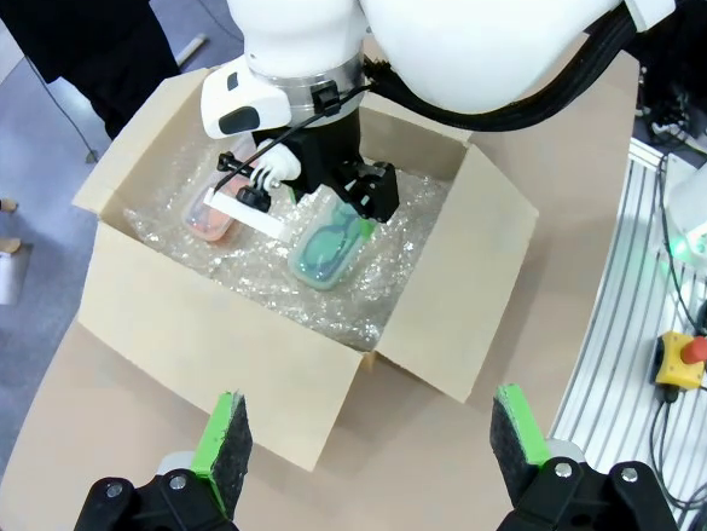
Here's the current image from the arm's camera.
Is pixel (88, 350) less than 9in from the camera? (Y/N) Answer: N
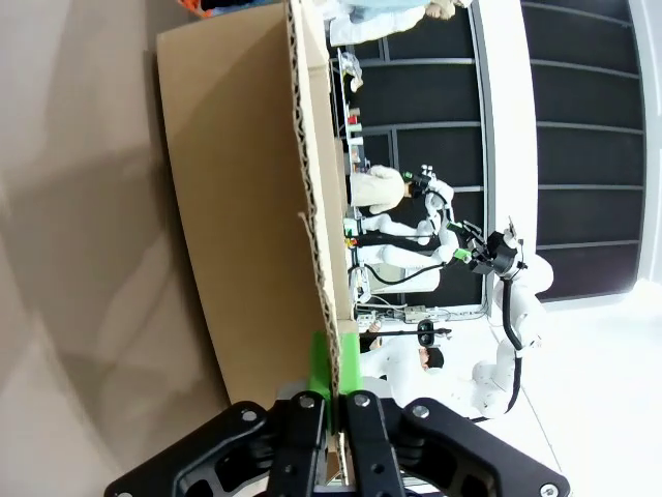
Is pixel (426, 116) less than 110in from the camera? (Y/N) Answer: N
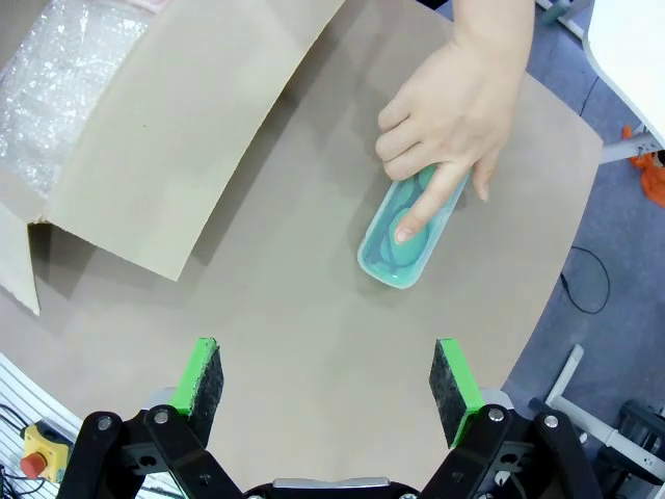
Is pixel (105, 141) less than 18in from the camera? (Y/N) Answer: Y
